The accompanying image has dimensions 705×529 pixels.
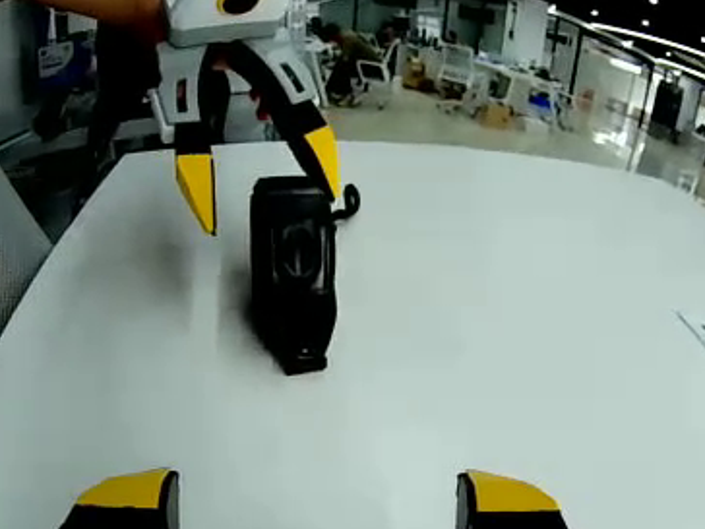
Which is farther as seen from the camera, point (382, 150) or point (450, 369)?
point (382, 150)

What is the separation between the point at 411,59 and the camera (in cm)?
425.5

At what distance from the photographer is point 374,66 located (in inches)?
134.97

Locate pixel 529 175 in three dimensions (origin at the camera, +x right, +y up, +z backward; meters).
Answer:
(0.271, 0.135, -0.573)

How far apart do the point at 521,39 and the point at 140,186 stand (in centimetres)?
547.6

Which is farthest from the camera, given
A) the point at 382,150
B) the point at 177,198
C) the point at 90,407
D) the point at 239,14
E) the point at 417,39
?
the point at 417,39

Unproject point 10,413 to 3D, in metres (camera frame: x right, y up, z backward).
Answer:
(-0.185, -0.082, -0.155)

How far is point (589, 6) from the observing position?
12.505 ft

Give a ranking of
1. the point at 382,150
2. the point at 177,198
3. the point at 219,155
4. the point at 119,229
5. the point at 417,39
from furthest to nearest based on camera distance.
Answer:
the point at 417,39, the point at 382,150, the point at 219,155, the point at 177,198, the point at 119,229

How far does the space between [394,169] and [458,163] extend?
0.388 feet

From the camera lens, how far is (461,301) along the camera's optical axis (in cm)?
29.0

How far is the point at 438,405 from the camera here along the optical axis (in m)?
0.21

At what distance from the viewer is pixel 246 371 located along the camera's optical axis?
0.21m

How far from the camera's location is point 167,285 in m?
0.27

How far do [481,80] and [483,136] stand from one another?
913mm

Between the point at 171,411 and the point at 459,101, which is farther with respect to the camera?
the point at 459,101

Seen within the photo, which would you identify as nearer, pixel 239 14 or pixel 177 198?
pixel 239 14

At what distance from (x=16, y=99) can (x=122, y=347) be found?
2.46 metres

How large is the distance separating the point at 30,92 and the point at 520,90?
165.85 inches

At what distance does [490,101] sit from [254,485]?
4.19m

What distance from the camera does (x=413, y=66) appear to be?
13.887 feet

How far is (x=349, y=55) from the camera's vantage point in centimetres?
337.4

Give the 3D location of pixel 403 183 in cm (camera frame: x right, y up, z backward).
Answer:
(6.0, 9.4, -46.6)
